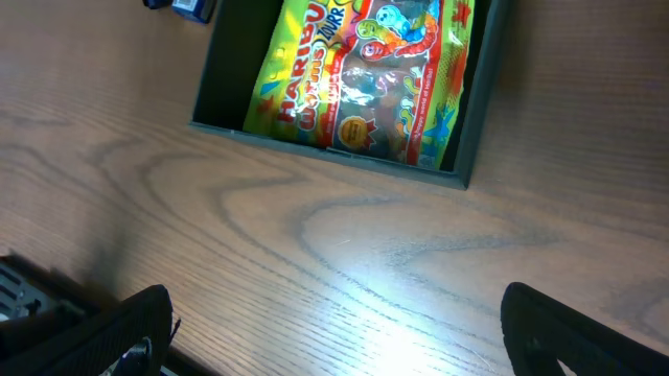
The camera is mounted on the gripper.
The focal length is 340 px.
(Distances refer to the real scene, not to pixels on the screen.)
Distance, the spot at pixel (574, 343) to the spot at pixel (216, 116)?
0.269 m
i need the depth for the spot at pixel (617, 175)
0.212 m
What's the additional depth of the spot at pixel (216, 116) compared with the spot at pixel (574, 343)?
0.211 m
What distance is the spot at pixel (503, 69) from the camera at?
0.244 m
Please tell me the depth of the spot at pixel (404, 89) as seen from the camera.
0.246 m
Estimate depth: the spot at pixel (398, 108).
0.248 m
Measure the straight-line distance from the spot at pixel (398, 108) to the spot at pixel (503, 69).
0.080 m
